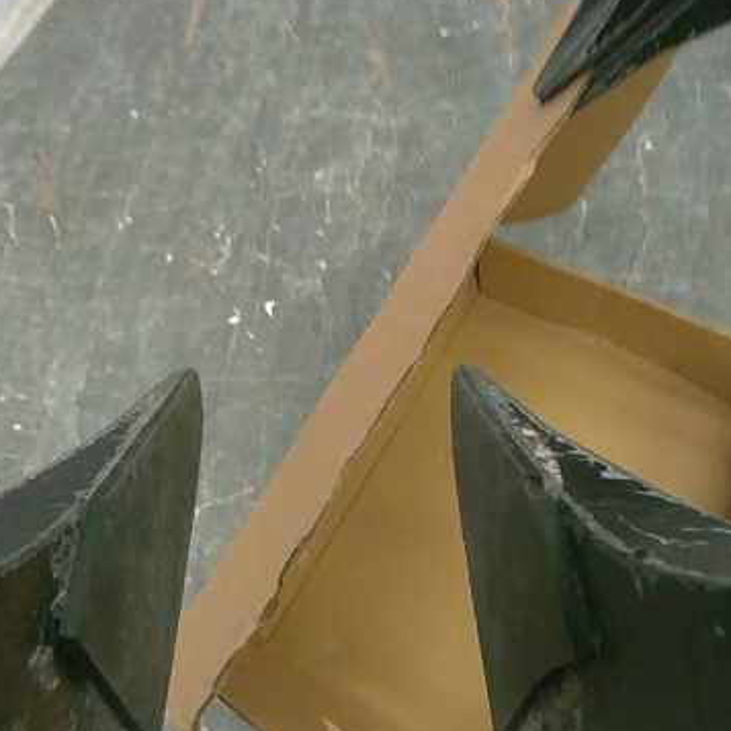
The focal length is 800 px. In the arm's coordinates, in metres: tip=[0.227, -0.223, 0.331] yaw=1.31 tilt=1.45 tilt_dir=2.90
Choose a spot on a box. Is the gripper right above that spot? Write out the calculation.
Box: at (330, 621)
Where the gripper would land: (463, 640)
Error right in the picture ≈ -0.068 m
Error up in the picture ≈ 0.012 m
Picture right, in the arm's axes = (cos(yaw), sin(yaw)) = (cos(1.31), sin(1.31)) = (0.258, 0.966)
Picture up, in the arm's axes = (-sin(yaw), cos(yaw)) = (-0.966, 0.258)
Move = error right · picture right + error up · picture up = -0.068 · (0.258, 0.966) + 0.012 · (-0.966, 0.258) = (-0.029, -0.063) m
New position = tip + move = (0.227, -0.223) + (-0.029, -0.063) = (0.198, -0.286) m
Distance to move = √((-0.029)² + (-0.063)²) = 0.069 m
Lined up (within 0.02 m)? 0.069 ≥ 0.02, so no
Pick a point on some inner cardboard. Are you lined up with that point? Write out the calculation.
Inner cardboard: at (363, 652)
Where the gripper would land: (463, 640)
Error right in the picture ≈ -0.051 m
Error up in the picture ≈ -0.003 m
Picture right, in the arm's axes = (cos(yaw), sin(yaw)) = (cos(1.31), sin(1.31)) = (0.258, 0.966)
Picture up, in the arm's axes = (-sin(yaw), cos(yaw)) = (-0.966, 0.258)
Move = error right · picture right + error up · picture up = -0.051 · (0.258, 0.966) + (-0.003) · (-0.966, 0.258) = (-0.010, -0.050) m
New position = tip + move = (0.227, -0.223) + (-0.010, -0.050) = (0.217, -0.273) m
Distance to move = √((-0.010)² + (-0.050)²) = 0.051 m
Lined up (within 0.02 m)? 0.051 ≥ 0.02, so no
